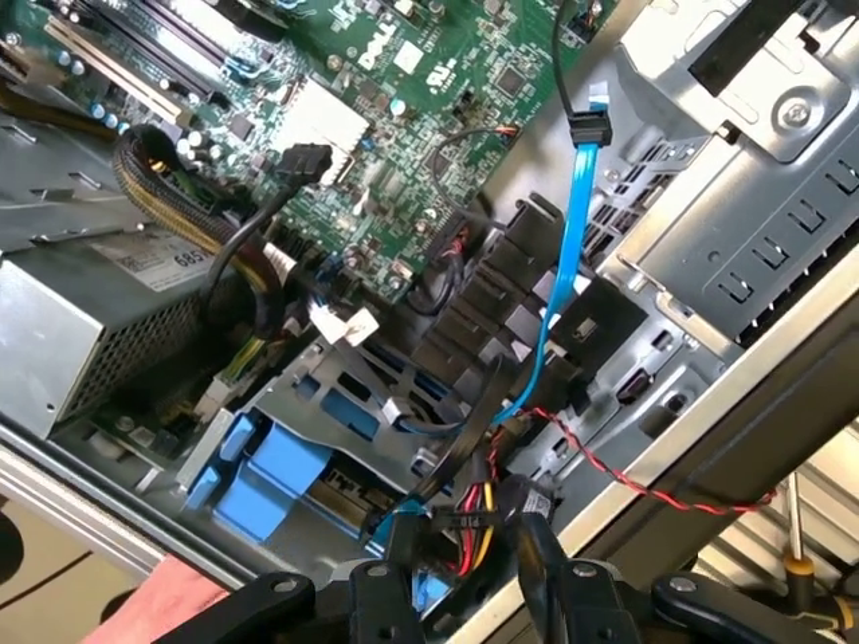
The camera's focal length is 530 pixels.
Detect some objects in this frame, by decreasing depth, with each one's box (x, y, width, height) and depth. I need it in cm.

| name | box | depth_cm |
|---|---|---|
| screwdriver | [750, 472, 109, 161] | 37.2 |
| green motherboard | [0, 0, 556, 302] | 29.5 |
| white cable connector | [263, 243, 34, 41] | 28.0 |
| white cable connector | [310, 303, 68, 43] | 27.9 |
| white cable connector | [193, 374, 45, 50] | 27.0 |
| silver power supply | [0, 197, 212, 240] | 20.1 |

